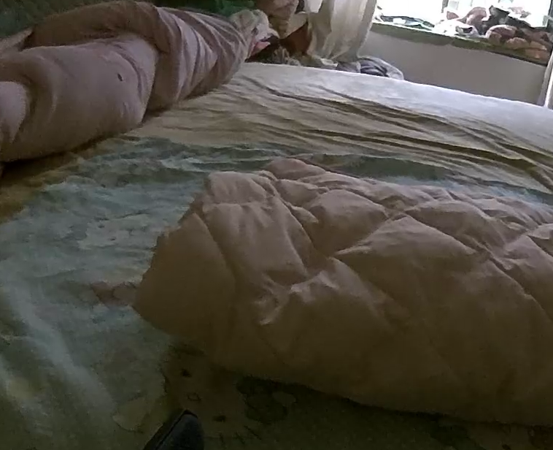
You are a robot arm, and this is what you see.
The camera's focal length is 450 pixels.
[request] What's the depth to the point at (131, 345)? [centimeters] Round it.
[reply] 32
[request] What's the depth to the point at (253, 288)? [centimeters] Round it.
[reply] 24
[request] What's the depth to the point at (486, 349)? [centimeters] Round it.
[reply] 23
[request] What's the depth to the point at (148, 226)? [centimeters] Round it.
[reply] 53
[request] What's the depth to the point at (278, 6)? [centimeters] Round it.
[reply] 212
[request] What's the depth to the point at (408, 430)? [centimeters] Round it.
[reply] 25
